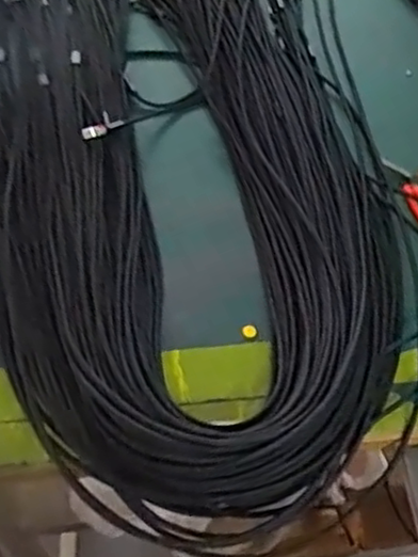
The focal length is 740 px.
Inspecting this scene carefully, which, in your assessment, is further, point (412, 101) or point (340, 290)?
point (412, 101)

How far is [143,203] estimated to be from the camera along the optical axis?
2.066ft

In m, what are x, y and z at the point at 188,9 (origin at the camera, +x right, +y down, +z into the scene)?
(-0.022, -0.290, 0.801)

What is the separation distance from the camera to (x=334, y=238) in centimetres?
58.8

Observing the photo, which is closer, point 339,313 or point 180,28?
point 339,313

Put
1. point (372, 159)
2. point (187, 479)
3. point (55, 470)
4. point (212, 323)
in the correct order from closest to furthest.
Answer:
point (187, 479), point (55, 470), point (212, 323), point (372, 159)

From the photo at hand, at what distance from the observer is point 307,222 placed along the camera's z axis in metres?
0.601

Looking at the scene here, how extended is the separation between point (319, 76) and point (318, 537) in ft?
1.973

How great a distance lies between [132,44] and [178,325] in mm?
373

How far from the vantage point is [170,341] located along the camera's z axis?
56.4 centimetres

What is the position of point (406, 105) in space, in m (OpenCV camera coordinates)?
(0.209, -0.183, 0.770)

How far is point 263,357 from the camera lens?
0.548 metres

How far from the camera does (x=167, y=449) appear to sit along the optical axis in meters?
0.458

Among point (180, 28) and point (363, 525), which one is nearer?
point (180, 28)

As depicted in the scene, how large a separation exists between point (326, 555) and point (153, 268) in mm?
583

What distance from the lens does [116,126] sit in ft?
2.240

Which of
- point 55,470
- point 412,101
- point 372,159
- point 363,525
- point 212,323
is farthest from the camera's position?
point 363,525

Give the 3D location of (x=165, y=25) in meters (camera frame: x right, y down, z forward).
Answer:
(-0.048, -0.282, 0.829)

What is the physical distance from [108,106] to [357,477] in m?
0.507

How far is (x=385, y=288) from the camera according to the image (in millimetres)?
566

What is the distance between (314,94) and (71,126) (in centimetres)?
23.1

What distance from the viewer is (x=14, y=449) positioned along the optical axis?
0.520 metres

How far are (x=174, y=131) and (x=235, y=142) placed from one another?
0.070m
